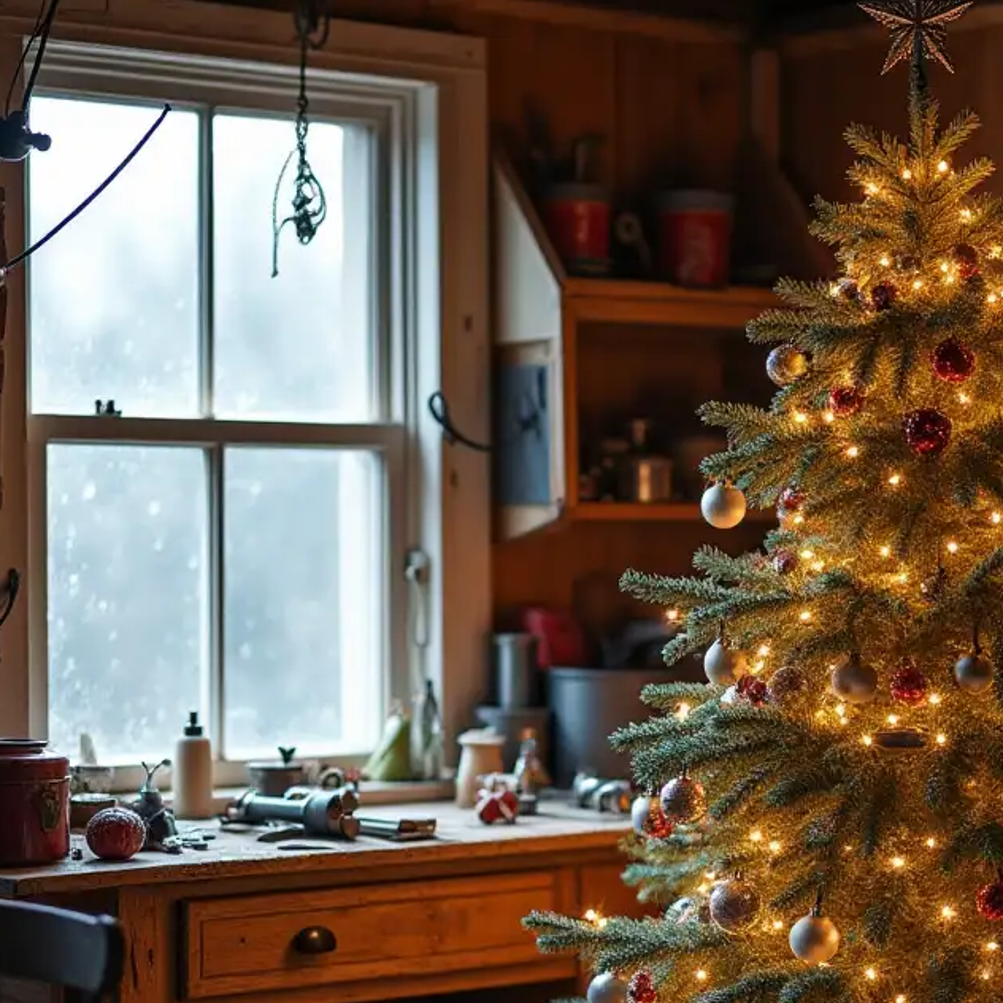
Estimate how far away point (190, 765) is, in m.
4.750
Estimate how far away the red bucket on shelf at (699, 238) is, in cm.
534.8
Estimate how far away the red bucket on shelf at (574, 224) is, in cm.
521.9
